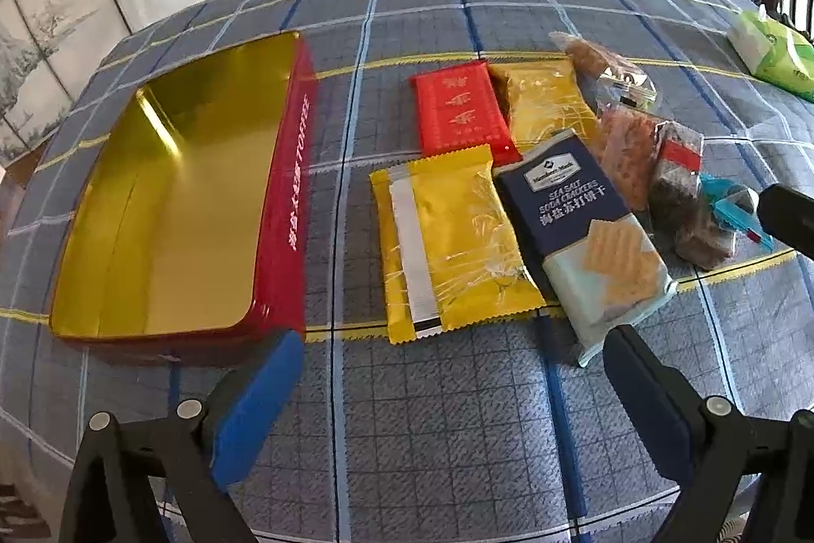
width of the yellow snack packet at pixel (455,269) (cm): 7
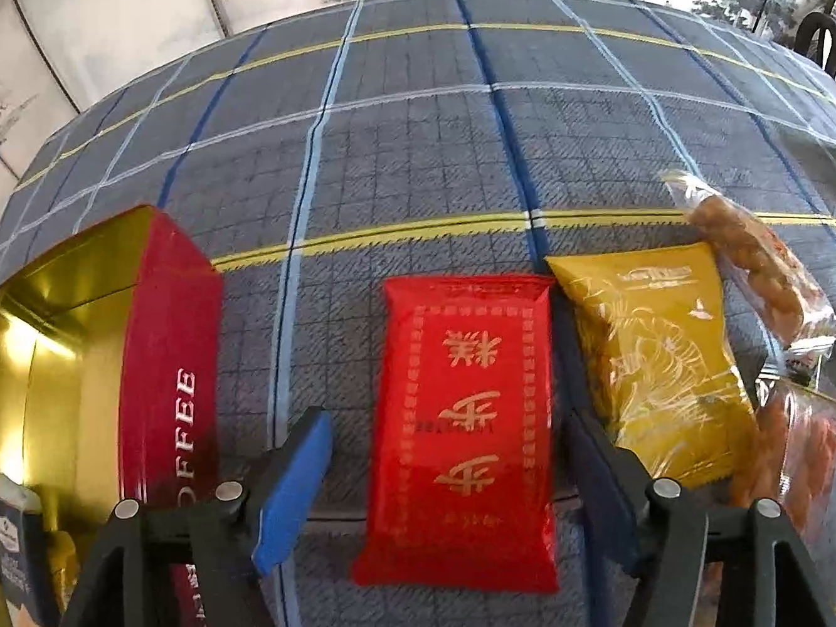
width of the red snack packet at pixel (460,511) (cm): 5
